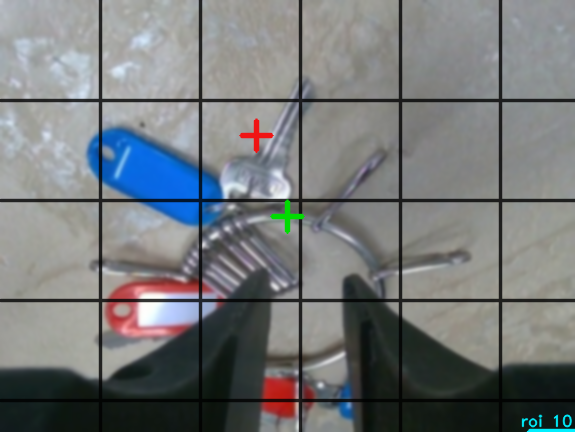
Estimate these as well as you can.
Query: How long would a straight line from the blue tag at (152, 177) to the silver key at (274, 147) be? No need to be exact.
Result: 0.04 metres
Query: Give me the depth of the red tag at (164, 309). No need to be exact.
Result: 0.18 metres
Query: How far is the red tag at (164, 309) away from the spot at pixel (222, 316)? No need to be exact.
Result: 0.08 metres
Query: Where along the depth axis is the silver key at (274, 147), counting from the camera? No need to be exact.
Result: 0.16 metres
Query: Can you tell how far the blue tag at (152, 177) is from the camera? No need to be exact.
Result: 0.16 metres
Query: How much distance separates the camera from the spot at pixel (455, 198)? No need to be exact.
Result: 0.17 metres
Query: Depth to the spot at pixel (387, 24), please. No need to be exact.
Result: 0.14 metres
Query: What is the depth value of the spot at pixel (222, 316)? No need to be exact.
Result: 0.11 metres
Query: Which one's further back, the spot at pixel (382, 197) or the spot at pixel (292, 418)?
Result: The spot at pixel (292, 418)
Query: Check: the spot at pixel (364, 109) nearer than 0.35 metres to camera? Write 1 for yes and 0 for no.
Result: 1
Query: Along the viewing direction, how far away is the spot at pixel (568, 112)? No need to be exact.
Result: 0.16 metres
